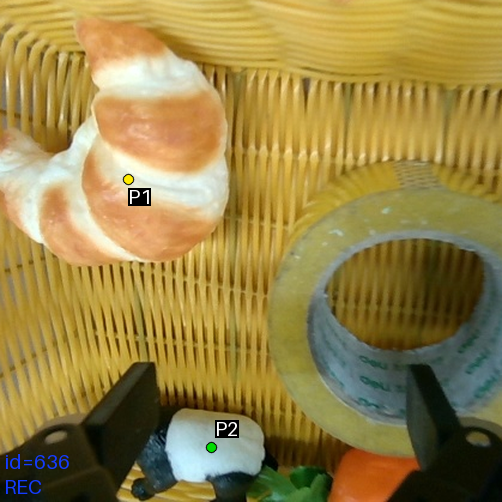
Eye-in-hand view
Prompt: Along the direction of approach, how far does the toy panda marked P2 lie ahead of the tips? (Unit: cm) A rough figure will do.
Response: 5 cm

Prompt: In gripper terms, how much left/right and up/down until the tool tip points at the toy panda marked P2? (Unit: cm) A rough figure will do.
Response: left: 4 cm, down: 5 cm

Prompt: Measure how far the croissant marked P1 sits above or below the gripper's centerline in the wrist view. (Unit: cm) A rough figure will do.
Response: up: 8 cm

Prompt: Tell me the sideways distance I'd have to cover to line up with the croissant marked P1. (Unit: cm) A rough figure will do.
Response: left: 5 cm

